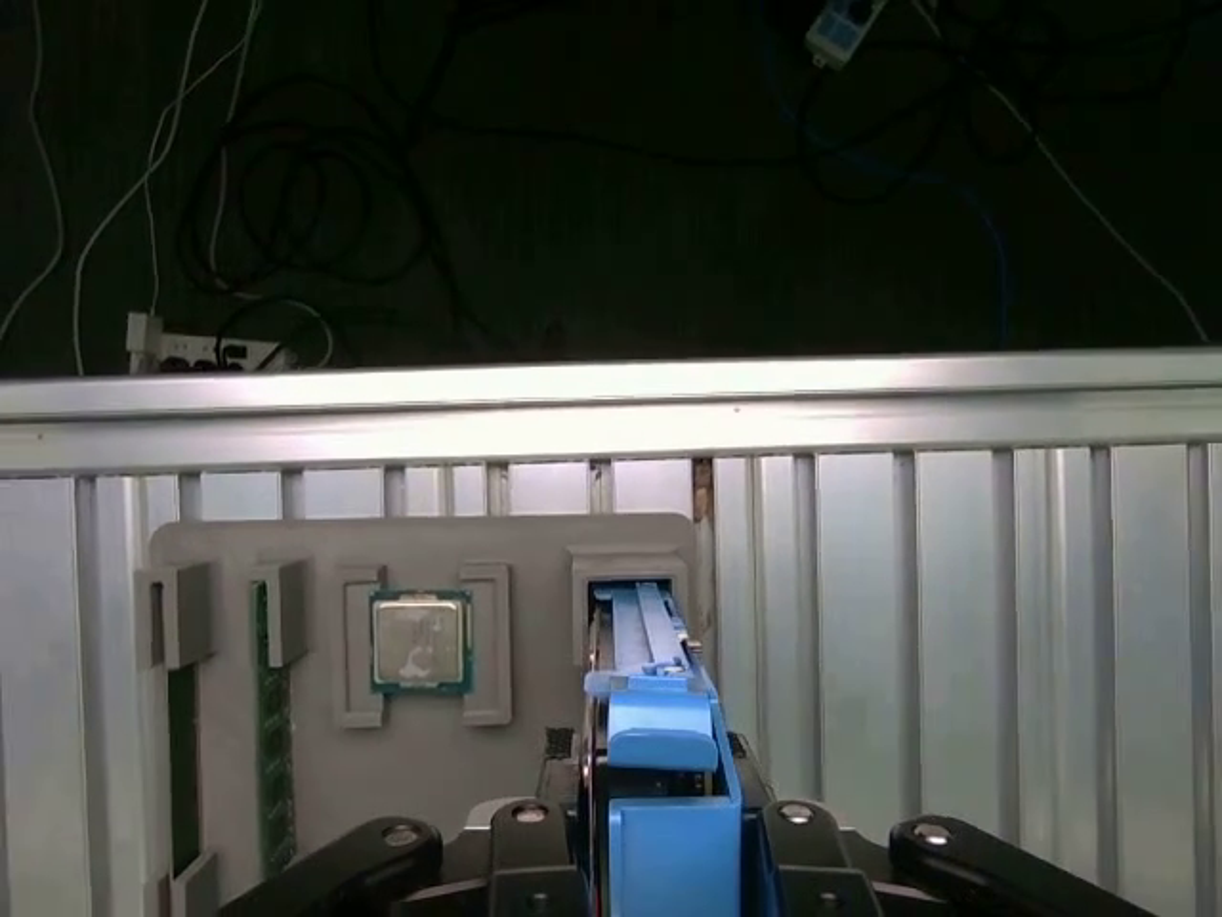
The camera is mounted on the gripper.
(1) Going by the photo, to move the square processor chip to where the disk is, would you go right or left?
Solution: right
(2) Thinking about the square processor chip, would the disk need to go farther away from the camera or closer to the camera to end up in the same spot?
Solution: farther
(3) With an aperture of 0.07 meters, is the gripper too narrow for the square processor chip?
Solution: no
